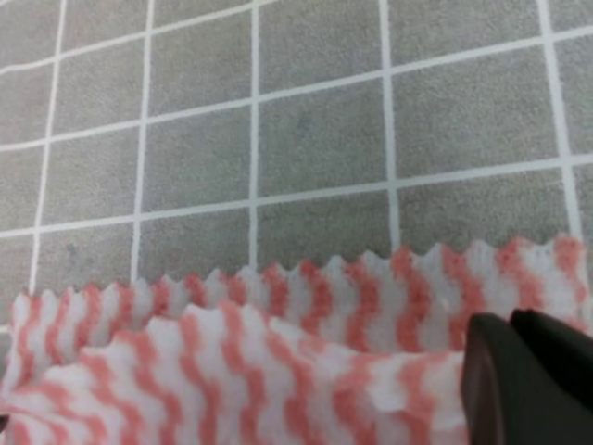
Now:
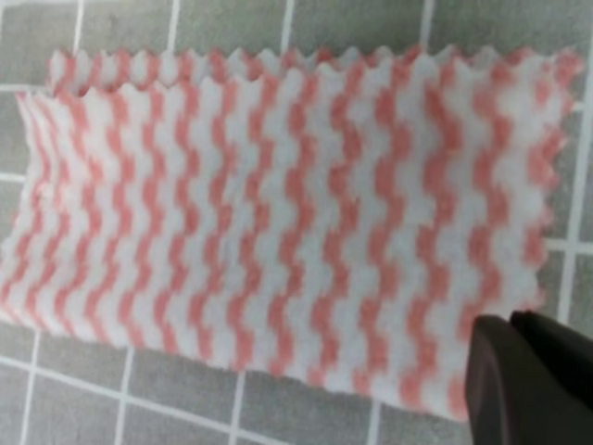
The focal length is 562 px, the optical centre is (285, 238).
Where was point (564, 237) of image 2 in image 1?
out of view
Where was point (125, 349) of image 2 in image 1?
out of view
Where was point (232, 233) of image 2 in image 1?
out of view
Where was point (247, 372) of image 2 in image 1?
out of view
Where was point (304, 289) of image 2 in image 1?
out of view
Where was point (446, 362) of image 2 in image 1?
out of view
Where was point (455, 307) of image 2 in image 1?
out of view
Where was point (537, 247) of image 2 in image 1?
out of view
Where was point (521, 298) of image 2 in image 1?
out of view
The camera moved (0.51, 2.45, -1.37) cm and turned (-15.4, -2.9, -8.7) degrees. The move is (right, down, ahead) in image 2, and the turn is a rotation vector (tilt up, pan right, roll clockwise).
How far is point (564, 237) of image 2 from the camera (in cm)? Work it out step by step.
Same point in image 1: out of view, so can't triangulate
Depth ≈ 16.1 cm
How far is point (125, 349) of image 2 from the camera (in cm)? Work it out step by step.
Same point in image 1: out of view, so can't triangulate
Depth ≈ 21.8 cm
